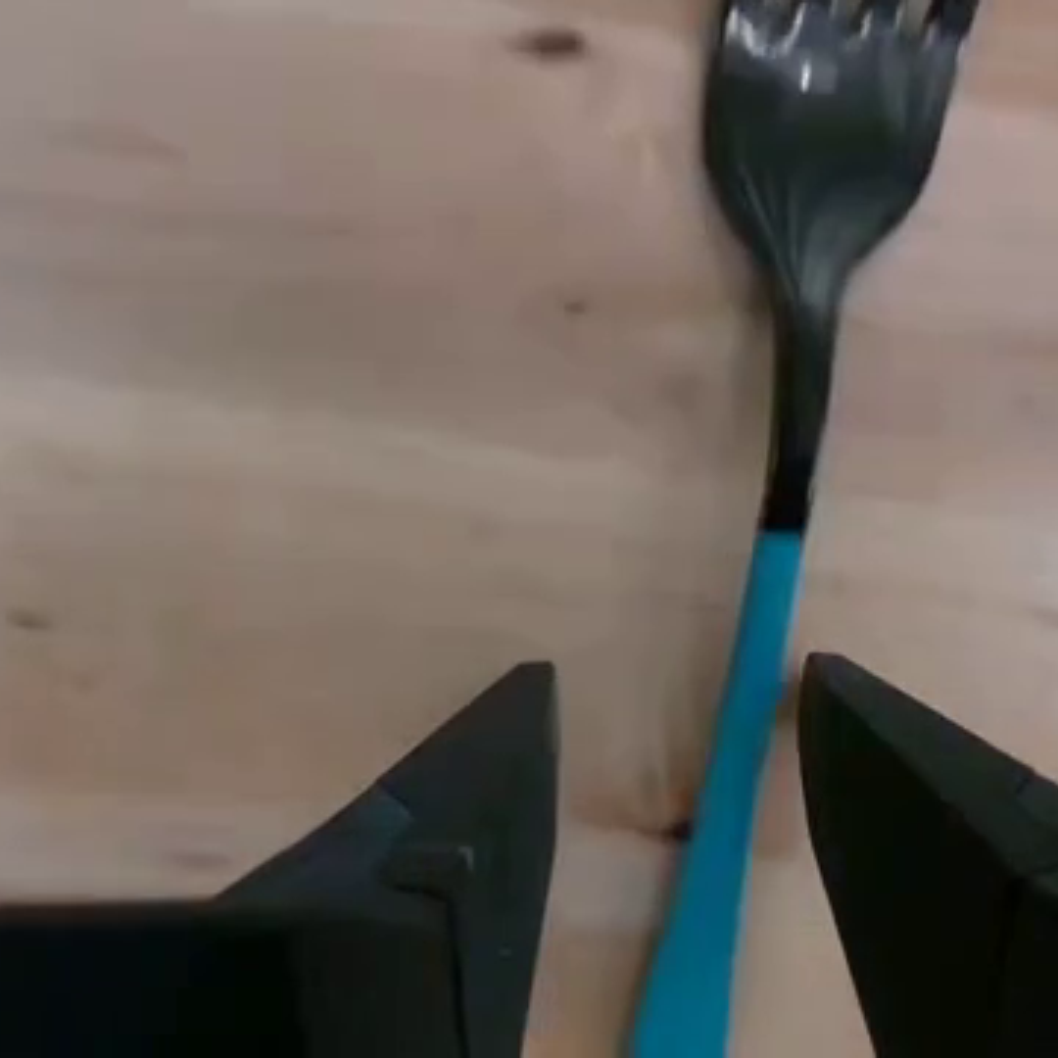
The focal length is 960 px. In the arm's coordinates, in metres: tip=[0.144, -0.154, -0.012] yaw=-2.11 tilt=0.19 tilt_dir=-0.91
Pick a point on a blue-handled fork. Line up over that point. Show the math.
Blue-handled fork: pixel (756, 662)
Spot straight below the gripper: (662, 672)
Error right in the image: about 0.011 m
Error up in the image: about 0.002 m
Image right, in the arm's axes = (cos(yaw), sin(yaw)) = (cos(-2.11), sin(-2.11)) = (-0.513, -0.858)
Image up, in the arm's axes = (-sin(yaw), cos(yaw)) = (0.858, -0.513)
Move = error right * image right + error up * image up = 0.011 * (-0.513, -0.858) + 0.002 * (0.858, -0.513) = (-0.004, -0.010) m
Target = tip + move = (0.144, -0.154) + (-0.004, -0.010) = (0.140, -0.164) m
Length of the move = sqrt((-0.004)^2 + (-0.010)^2) = 0.011 m
Already lined up (within 0.02 m)? 0.011 < 0.02, so yes
